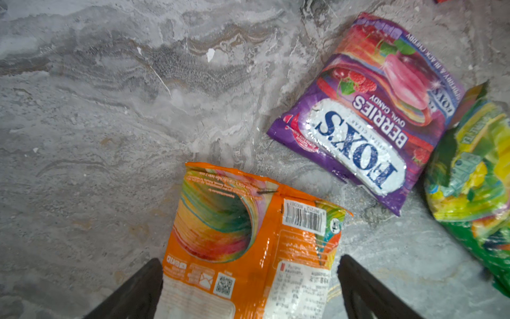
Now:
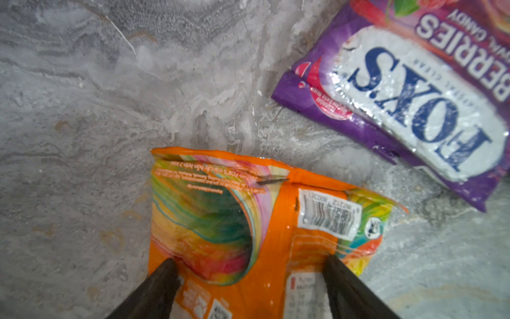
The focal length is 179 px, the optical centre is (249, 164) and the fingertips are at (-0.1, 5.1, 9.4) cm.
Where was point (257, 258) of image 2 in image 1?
[256, 239]
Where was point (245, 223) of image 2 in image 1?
[248, 218]
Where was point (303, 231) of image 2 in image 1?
[286, 227]
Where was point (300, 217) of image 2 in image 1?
[283, 217]
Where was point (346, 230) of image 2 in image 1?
[318, 227]
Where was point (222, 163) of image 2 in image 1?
[234, 177]
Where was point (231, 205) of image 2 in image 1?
[239, 206]
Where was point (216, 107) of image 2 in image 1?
[227, 137]
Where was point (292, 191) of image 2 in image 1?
[280, 200]
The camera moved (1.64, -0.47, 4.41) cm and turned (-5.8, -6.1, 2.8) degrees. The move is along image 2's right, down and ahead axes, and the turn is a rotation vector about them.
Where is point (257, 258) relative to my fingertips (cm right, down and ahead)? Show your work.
In image 1: (256, 239)
Lens distortion: small
Corrected for the turn = (256, 239) rotated by (5.8, 6.1, -2.8) degrees = (278, 218)
Disparity in y = 218 - 258 = -40 px
Pixels from centre = 218 - 164 = 54 px
Depth = (focal length * move down - pixels from centre * move ahead) / disparity = (179 * (-0.47) - 54 * 4.41) / (-40) = (-84.13 - 238.14) / (-40) = -322.27 / (-40) = 8.1 cm
Right of the camera ≈ 0.3 cm
Down from the camera ≈ 3.9 cm
From the fingertips = (right, down, depth) - fingertips = (0.3, 3.9, 8.1) - (-0.1, 5.1, 9.4) = (0.4, -1.2, -1.3) cm
Between the fingers? maybe
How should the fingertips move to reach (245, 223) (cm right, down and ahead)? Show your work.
In image 1: (248, 218)
Lens distortion: small
Corrected for the turn = (248, 218) rotated by (5.8, 6.1, -2.8) degrees = (269, 199)
Disparity in x = 269 - 245 = 24 px
Pixels from centre = 269 - 249 = 20 px
Depth = (focal length * move right - pixels from centre * move ahead) / disparity = (179 * 1.64 - 20 * 4.41) / 24 = (293.56 - 88.2) / 24 = 205.36 / 24 = 8.6 cm
Right of the camera ≈ -0.2 cm
Down from the camera ≈ 2.6 cm
From the fingertips = (right, down, depth) - fingertips = (-0.2, 2.6, 8.6) - (-0.1, 5.1, 9.4) = (-0.1, -2.5, -0.8) cm
Between the fingers? no
